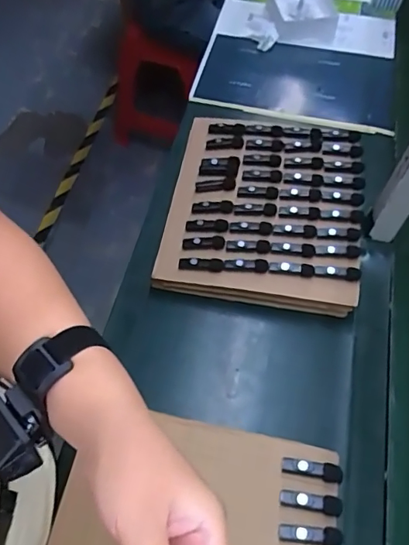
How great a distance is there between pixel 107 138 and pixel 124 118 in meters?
0.11

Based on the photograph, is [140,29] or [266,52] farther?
[140,29]

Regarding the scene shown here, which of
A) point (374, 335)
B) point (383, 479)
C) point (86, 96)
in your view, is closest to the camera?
point (383, 479)

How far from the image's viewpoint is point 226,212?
0.77m

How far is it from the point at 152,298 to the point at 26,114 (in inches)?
61.65

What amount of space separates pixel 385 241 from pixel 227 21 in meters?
0.70

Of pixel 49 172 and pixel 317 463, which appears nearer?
pixel 317 463

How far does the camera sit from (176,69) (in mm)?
1545

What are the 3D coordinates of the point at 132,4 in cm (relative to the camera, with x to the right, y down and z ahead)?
(-22.1, -82.8, 147.4)

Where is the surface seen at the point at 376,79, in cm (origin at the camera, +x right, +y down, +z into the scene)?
(36.2, -40.7, 101.3)

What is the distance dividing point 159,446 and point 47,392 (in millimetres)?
90

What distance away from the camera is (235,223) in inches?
29.76

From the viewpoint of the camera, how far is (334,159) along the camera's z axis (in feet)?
2.68

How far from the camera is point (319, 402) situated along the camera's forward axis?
67.4cm

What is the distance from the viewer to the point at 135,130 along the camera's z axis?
6.278 feet

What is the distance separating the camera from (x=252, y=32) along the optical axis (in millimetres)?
1102

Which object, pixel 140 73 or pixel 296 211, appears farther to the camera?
pixel 140 73

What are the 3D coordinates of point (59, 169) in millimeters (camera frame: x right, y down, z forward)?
(-556, -396, 1838)

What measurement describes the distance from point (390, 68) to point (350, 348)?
66.2 cm

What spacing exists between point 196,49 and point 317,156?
81.1 cm

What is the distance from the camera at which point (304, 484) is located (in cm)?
54.0

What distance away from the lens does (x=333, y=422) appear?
66.1cm

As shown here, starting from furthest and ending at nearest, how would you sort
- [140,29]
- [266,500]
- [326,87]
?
[140,29] > [326,87] > [266,500]
